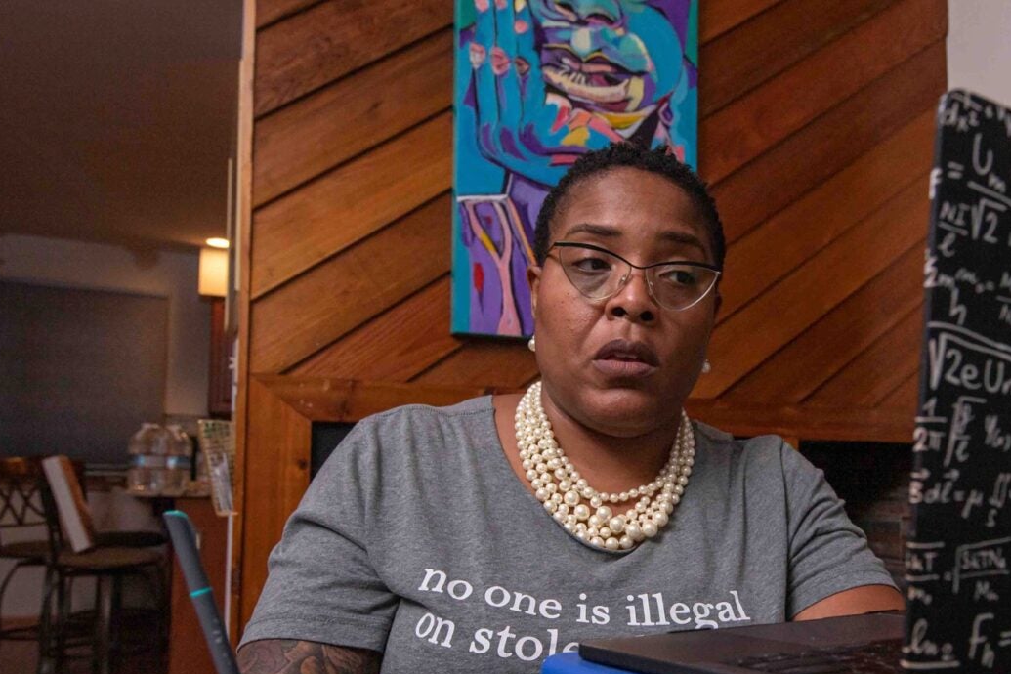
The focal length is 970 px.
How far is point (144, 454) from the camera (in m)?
4.70
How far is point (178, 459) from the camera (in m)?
4.77
